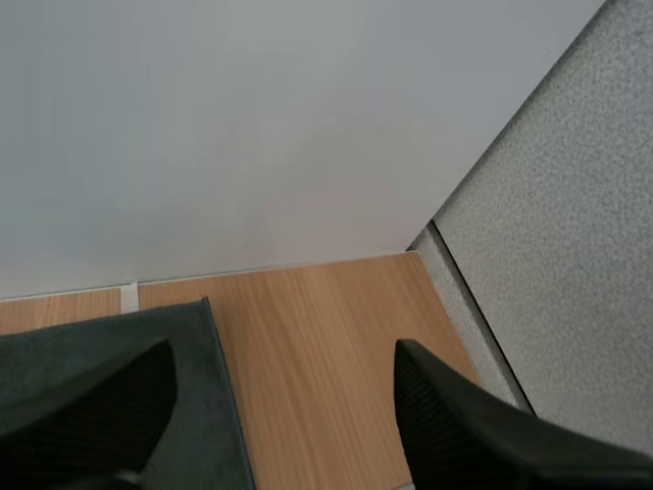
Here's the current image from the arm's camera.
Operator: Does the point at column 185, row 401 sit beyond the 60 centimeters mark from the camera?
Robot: No.
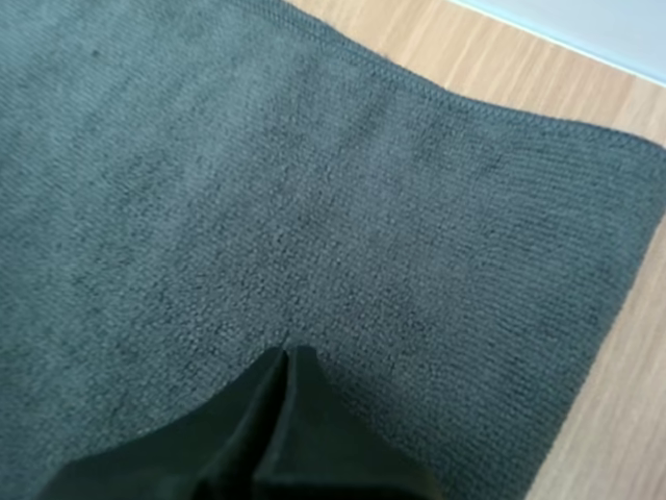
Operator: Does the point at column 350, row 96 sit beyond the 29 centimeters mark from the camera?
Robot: No.
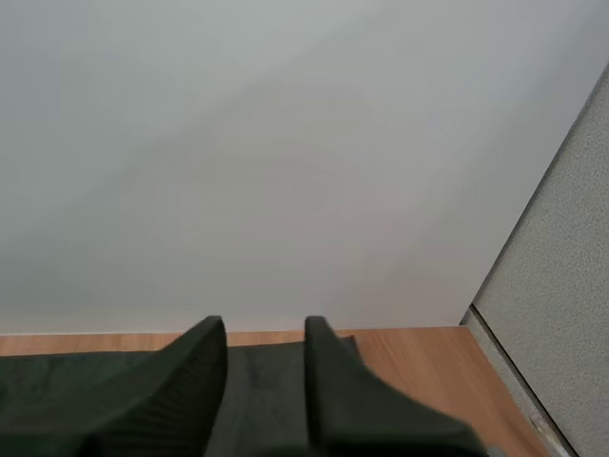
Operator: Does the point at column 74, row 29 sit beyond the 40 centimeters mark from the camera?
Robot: No.
